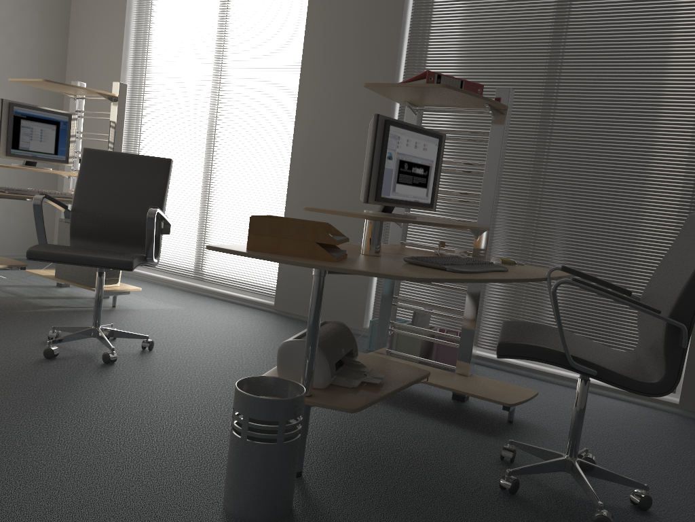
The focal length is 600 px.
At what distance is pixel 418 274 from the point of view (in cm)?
193

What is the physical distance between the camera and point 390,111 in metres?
4.15

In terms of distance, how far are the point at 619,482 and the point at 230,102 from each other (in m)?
4.14

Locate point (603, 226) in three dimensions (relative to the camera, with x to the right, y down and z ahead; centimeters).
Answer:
(151, -20, 355)

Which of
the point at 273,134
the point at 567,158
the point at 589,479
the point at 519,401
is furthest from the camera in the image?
the point at 273,134

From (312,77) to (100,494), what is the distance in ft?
11.2

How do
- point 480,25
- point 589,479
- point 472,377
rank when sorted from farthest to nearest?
point 480,25, point 472,377, point 589,479

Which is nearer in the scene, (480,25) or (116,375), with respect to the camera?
(116,375)

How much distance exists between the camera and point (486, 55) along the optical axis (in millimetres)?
3875

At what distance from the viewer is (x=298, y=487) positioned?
195cm

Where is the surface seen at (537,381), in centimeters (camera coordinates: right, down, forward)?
(114, 72, 362)

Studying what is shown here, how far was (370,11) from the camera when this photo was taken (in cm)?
421

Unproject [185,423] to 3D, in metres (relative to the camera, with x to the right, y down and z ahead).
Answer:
(-0.63, 0.63, 2.36)

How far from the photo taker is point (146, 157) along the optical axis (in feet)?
11.0

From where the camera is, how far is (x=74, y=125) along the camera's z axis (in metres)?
4.28

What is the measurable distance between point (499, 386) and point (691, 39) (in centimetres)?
219

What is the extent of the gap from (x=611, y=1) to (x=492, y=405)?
7.92 ft

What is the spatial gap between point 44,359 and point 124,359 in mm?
364

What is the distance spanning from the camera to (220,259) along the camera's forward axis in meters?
5.20

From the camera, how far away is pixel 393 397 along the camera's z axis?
2.99 m

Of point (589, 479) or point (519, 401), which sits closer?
point (589, 479)

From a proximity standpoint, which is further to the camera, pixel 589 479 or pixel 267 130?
pixel 267 130

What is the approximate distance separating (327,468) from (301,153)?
2872 mm
